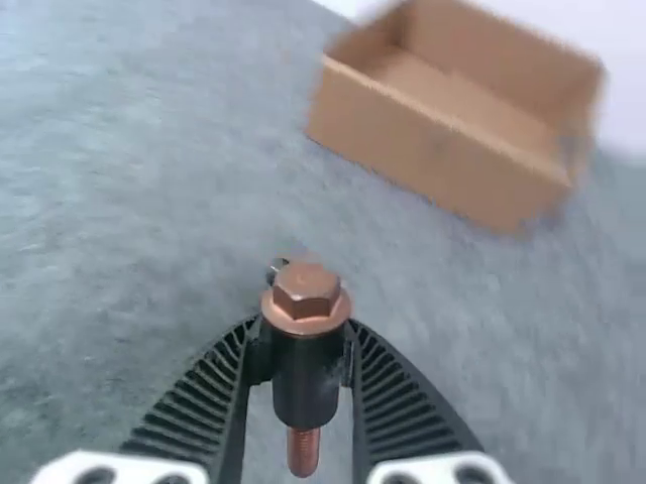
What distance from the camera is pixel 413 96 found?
41.8 cm

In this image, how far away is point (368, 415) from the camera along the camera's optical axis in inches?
3.56

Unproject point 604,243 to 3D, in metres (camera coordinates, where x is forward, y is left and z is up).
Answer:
(0.354, -0.210, -0.001)

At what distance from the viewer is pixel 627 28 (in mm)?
386

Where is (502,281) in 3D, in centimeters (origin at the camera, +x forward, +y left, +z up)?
(31.0, -11.5, -2.7)

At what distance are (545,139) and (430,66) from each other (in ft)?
0.432

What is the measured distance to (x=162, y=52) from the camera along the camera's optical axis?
14.84 inches

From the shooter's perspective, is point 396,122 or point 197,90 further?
point 197,90

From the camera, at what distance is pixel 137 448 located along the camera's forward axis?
0.257ft

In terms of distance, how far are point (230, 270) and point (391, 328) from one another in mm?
103

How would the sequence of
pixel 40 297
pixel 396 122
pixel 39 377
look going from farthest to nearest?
1. pixel 396 122
2. pixel 40 297
3. pixel 39 377

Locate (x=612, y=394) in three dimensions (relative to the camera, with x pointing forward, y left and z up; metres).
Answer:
(0.275, -0.169, -0.092)

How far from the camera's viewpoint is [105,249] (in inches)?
10.46

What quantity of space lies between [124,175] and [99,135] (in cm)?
4.1

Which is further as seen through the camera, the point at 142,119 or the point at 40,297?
the point at 142,119

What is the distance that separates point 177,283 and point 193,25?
10.40 inches

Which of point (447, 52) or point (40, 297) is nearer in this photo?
point (40, 297)

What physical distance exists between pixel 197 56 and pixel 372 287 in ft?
0.823

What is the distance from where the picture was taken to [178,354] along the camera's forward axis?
24.0 cm

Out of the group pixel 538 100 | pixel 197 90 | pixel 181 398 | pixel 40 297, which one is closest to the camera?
pixel 181 398

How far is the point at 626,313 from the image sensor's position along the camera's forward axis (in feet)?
1.035

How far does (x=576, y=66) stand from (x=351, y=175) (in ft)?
0.776

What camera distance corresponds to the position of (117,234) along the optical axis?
0.896 ft
